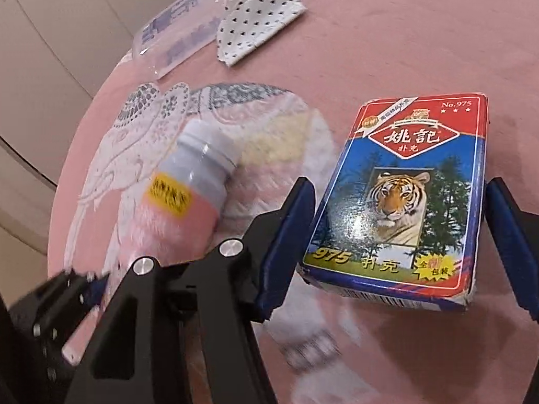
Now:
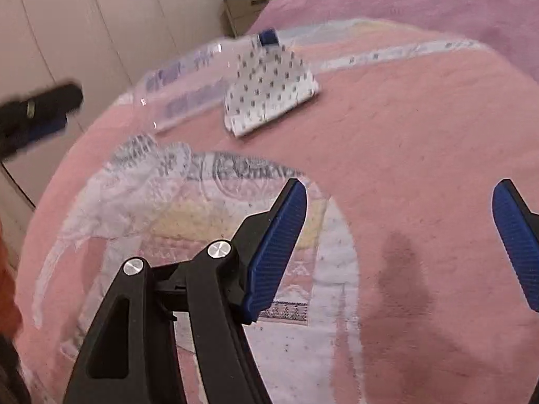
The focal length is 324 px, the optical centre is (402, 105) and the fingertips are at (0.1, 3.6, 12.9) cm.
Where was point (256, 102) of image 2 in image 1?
[246, 31]
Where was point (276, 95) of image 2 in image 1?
[264, 21]
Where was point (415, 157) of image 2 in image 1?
[398, 62]
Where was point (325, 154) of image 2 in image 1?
[311, 69]
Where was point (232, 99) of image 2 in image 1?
[223, 32]
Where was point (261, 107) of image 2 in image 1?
[250, 35]
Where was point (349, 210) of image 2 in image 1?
[333, 119]
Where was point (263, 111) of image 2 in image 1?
[252, 39]
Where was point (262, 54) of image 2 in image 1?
out of view
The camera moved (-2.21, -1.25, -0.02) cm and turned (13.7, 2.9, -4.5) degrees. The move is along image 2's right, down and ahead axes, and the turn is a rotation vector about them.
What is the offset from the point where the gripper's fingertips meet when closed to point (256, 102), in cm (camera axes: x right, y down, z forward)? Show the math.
Match in image 1: (246, 31)
Lens distortion: too large to triangulate
Depth by eye ≈ 26.3 cm
Right of the camera ≈ -12.7 cm
Down from the camera ≈ -0.3 cm
Offset = (right, down, depth) - fingertips = (-12.7, -0.3, 26.3) - (0.1, 3.6, 12.9) = (-12.8, -3.9, 13.4) cm
Between the fingers? no
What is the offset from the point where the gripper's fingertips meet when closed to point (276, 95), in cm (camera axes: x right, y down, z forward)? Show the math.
Match in image 1: (264, 21)
Lens distortion: too large to triangulate
Depth by eye ≈ 26.7 cm
Right of the camera ≈ -11.0 cm
Down from the camera ≈ -0.9 cm
Offset = (right, down, depth) - fingertips = (-11.0, -0.9, 26.7) - (0.1, 3.6, 12.9) = (-11.1, -4.5, 13.8) cm
Between the fingers? no
